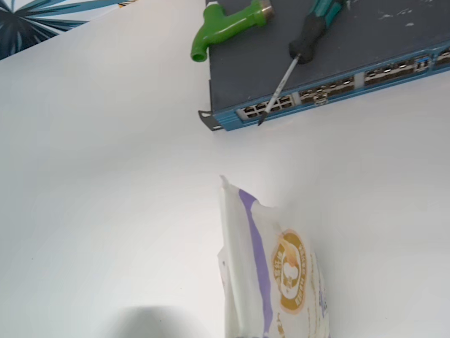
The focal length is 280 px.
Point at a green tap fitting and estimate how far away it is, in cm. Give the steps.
Pixel: (223, 27)
Edge pixels: (214, 2), (234, 35)
Size in the image = √((234 − 214)² + (35 − 2)²) = 39 px
Real size ≈ 4.5 cm
Depth = focal length × real size / size in the image = 280 × 4.5 / 39 = 32.3 cm
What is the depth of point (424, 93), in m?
0.297
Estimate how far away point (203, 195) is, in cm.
36.1
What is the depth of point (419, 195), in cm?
27.8
